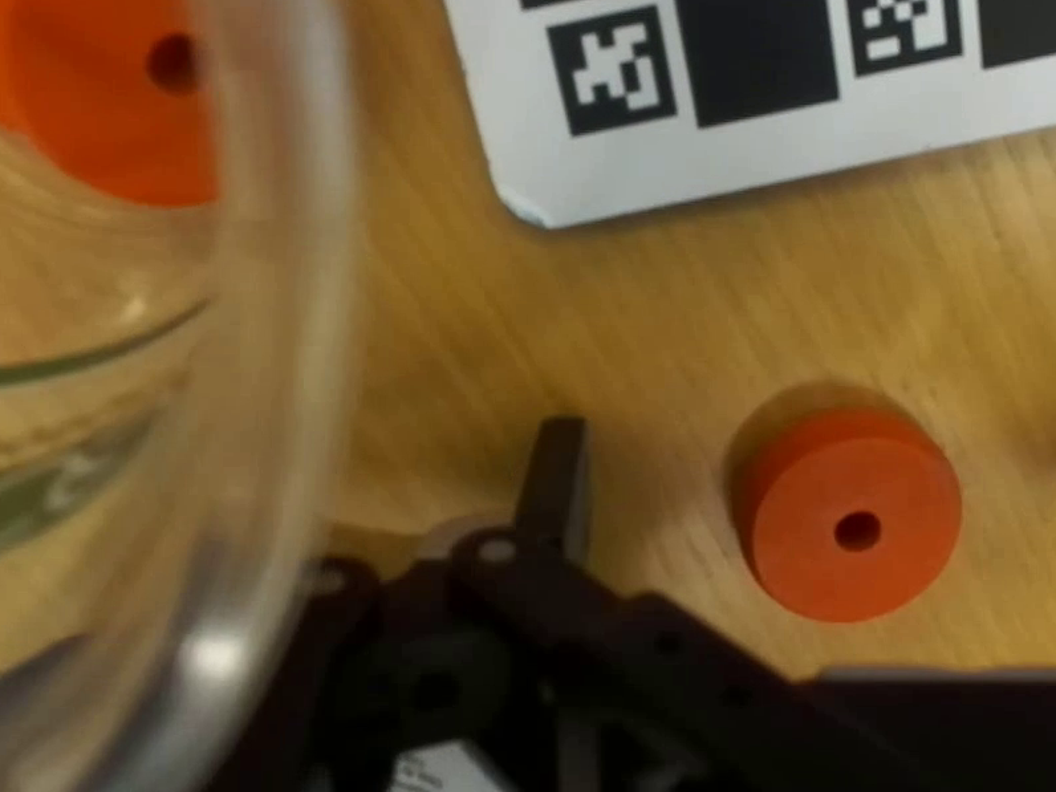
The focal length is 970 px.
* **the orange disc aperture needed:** 3.7 cm
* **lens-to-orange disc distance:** 16.2 cm
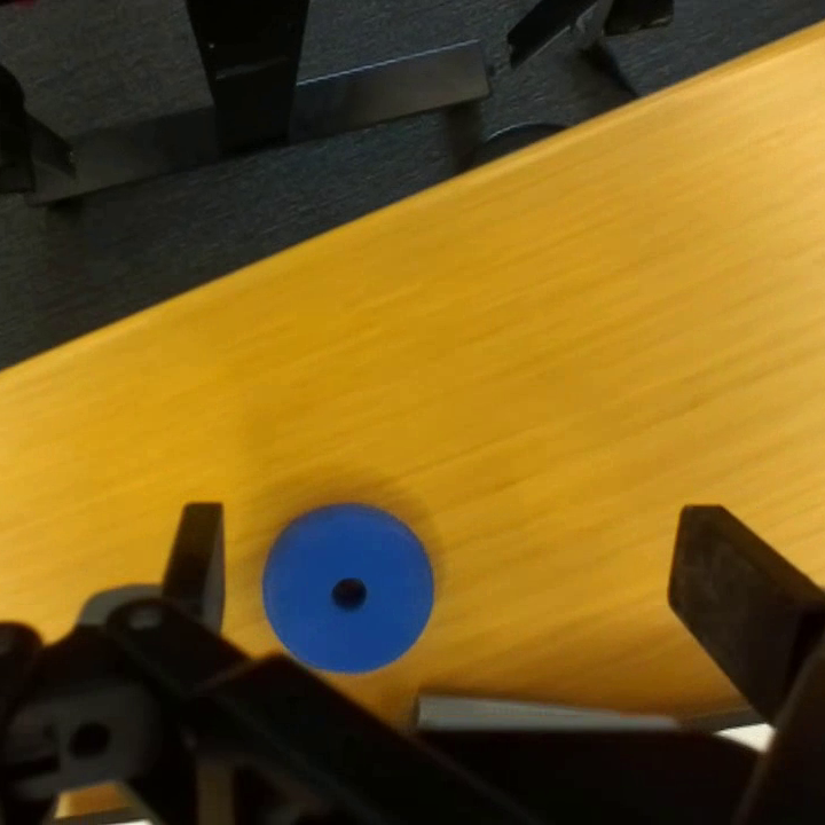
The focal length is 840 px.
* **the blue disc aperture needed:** 3.6 cm
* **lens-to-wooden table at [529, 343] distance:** 18.5 cm
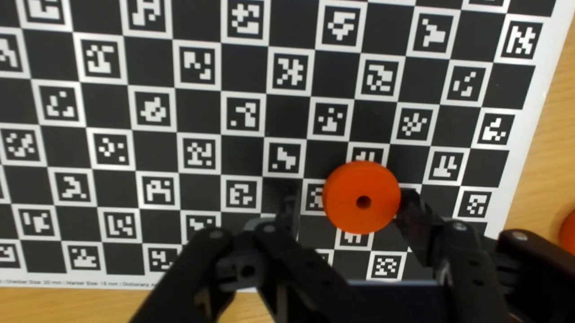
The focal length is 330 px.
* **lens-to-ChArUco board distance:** 15.2 cm
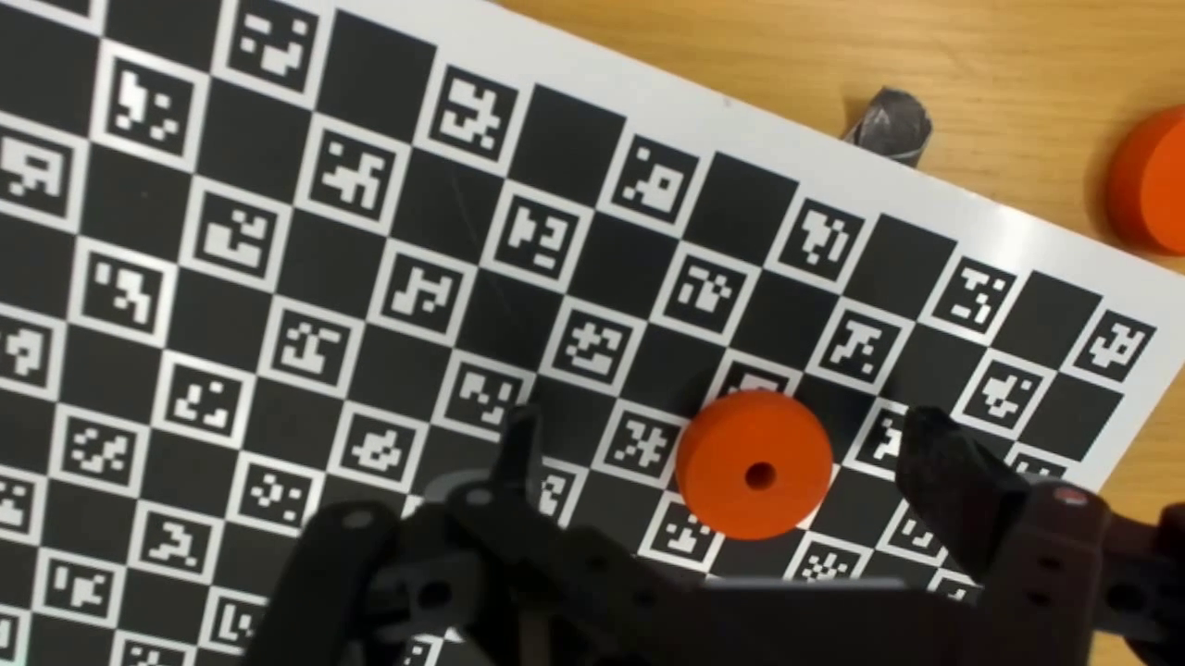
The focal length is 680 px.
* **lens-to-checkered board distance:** 14.8 cm
